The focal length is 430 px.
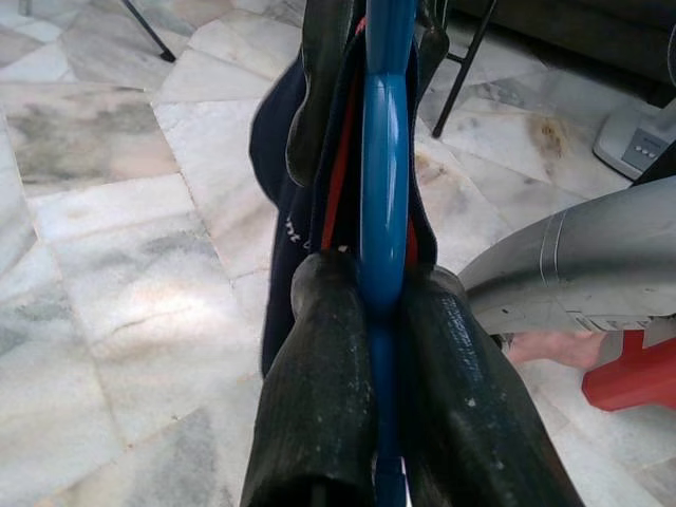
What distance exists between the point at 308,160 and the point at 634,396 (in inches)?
37.51

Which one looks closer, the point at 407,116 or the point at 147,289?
the point at 407,116

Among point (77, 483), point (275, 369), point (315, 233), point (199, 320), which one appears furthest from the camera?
point (199, 320)

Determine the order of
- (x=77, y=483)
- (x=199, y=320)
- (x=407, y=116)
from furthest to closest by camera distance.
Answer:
(x=199, y=320) > (x=77, y=483) > (x=407, y=116)

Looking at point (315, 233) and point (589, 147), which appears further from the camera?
point (589, 147)

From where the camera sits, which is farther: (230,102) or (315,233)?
(230,102)

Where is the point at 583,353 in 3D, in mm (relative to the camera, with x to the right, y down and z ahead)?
(488, 205, 861)

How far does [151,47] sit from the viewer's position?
1170 millimetres

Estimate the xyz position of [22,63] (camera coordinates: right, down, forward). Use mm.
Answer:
(-810, -477, 1076)

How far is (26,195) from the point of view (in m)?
0.901

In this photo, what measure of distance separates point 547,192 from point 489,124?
0.258 meters

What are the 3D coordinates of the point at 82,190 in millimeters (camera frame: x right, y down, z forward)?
(-567, -135, 926)

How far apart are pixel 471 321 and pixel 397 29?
55 millimetres

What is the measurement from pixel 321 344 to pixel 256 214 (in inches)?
36.14

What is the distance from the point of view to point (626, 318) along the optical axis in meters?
0.322

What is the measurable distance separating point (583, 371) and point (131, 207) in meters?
1.033

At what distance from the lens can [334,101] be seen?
0.099 meters

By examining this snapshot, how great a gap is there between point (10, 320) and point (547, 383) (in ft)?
3.421

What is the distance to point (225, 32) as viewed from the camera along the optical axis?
1.242m

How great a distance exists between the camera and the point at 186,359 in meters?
0.784

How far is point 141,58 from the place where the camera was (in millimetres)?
1142

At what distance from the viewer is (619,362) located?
83.9 centimetres

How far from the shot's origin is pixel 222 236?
3.015 feet
